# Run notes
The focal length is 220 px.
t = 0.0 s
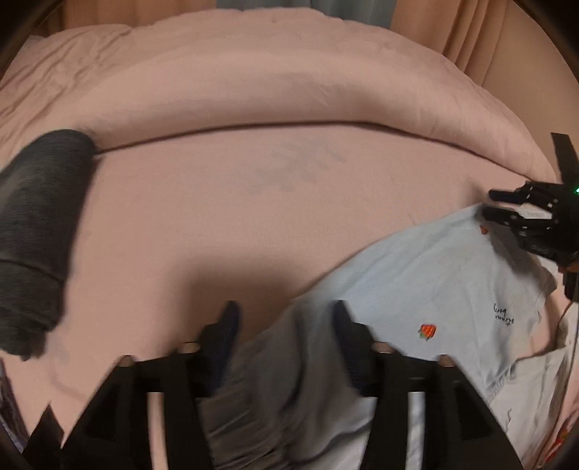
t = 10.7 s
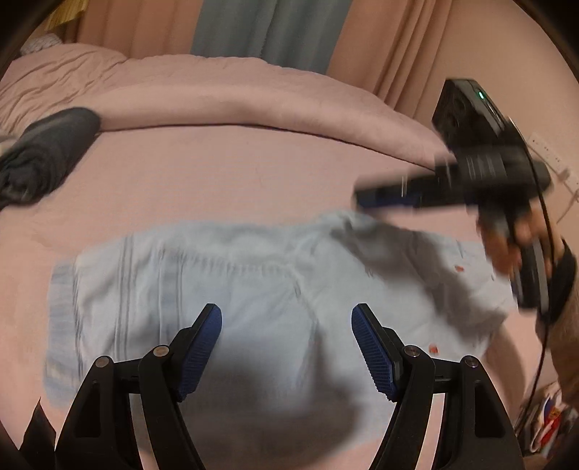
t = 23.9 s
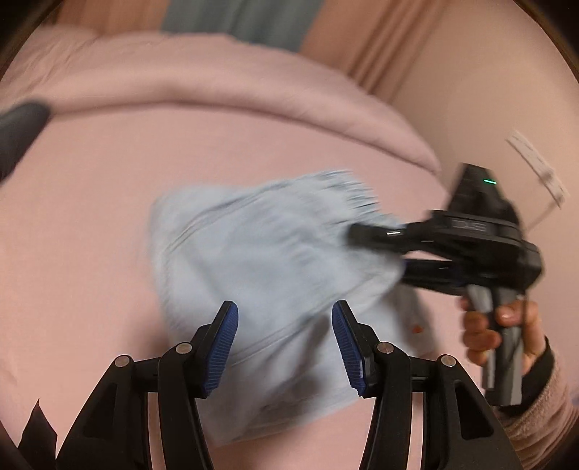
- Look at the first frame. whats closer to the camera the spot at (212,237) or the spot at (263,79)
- The spot at (212,237).
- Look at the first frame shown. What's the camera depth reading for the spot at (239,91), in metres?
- 0.180 m.
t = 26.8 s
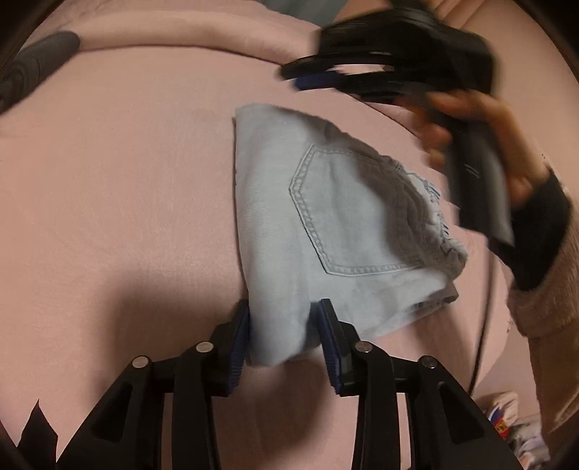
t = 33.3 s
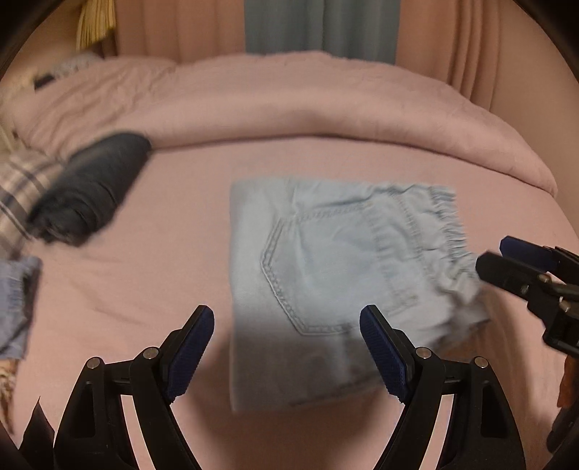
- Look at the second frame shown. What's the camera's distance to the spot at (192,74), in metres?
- 0.473 m.
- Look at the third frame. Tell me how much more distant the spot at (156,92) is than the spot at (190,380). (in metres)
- 0.260 m.
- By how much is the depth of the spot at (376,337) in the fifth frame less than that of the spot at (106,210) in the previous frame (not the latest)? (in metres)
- 0.048 m.
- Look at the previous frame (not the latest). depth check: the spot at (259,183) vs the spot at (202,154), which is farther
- The spot at (202,154).
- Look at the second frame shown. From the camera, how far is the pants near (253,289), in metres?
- 0.184 m.
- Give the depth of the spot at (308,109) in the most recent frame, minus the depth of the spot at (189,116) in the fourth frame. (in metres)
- 0.151 m.
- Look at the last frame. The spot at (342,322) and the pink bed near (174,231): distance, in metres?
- 0.234 m.
